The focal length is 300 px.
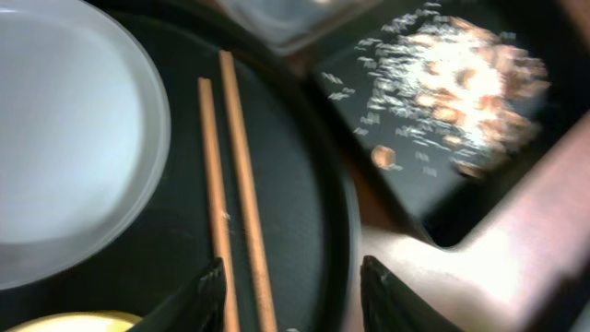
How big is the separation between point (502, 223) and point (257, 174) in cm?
23.6

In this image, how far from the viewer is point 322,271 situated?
22.7cm

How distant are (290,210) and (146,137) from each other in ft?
0.383

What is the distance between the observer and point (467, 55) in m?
0.292

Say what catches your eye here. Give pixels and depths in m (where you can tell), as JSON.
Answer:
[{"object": "plate", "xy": [65, 138], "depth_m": 0.200}, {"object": "yellow bowl", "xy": [74, 324]}, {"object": "chopsticks", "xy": [245, 183], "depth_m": 0.224}]

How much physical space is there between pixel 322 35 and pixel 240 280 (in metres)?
0.207

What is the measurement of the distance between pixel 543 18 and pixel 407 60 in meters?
0.162

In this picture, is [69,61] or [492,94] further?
[492,94]

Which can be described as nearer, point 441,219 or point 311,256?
point 311,256

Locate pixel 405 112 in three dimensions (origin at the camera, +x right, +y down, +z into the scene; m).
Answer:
(0.099, -0.049, 0.271)

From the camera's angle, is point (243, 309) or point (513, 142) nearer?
point (243, 309)

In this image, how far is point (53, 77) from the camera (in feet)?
0.668

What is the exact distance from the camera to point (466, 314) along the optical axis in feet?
0.839

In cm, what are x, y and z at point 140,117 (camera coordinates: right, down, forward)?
(-11.0, -3.5, 21.2)

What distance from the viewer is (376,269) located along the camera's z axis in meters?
0.081

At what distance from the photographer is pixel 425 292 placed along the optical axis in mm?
250

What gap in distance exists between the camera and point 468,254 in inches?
10.48

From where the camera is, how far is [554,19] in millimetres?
300
